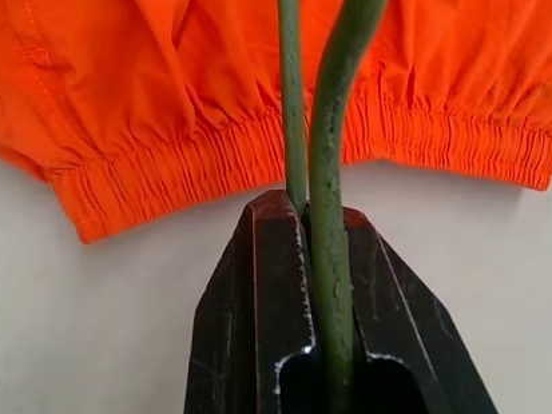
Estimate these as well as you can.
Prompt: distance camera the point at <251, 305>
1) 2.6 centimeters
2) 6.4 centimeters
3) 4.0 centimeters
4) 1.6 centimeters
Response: 2

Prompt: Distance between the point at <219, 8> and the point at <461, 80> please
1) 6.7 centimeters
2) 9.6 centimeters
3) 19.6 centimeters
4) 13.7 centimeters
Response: 2

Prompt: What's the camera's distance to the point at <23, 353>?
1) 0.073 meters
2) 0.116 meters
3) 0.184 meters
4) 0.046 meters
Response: 3

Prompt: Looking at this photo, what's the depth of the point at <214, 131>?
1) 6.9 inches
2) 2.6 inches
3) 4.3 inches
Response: 1

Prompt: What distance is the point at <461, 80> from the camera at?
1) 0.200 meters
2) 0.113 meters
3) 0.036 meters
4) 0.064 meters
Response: 1

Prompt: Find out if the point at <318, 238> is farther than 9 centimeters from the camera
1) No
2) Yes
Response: 1

